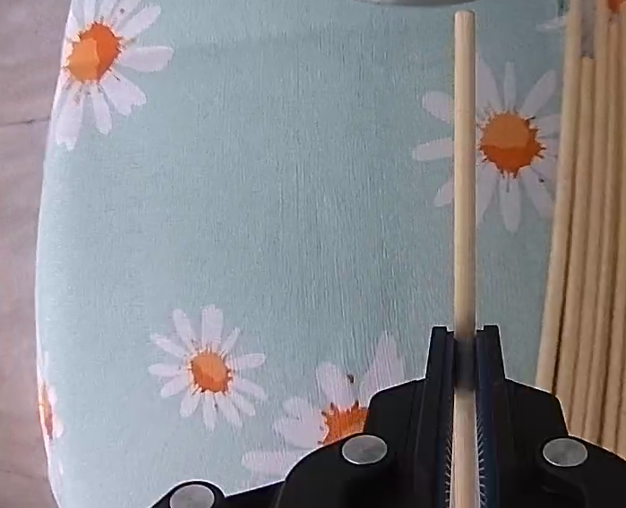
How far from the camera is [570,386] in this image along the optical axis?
153mm

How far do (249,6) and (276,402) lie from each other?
128mm

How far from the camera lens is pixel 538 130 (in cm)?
16.1

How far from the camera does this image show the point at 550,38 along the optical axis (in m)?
0.163

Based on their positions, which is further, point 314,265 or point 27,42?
point 27,42

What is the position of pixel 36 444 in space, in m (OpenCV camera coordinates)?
(-0.660, 0.430, 1.107)

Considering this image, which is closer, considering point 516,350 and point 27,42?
point 516,350

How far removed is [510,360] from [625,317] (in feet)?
0.130

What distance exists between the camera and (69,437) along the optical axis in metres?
0.175

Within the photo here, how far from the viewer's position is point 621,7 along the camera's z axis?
0.520 feet

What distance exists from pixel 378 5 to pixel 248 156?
0.215 feet

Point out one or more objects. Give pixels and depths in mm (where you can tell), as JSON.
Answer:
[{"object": "single pale chopstick", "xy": [464, 145]}, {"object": "daisy-print table", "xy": [252, 163], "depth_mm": 172}]

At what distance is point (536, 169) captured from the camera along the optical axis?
0.527 feet

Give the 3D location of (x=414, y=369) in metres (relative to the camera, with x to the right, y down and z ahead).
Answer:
(0.029, 0.035, 0.162)

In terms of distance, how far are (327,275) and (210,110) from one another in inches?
2.56

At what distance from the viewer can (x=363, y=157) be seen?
0.167 meters

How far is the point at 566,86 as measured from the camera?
0.159m
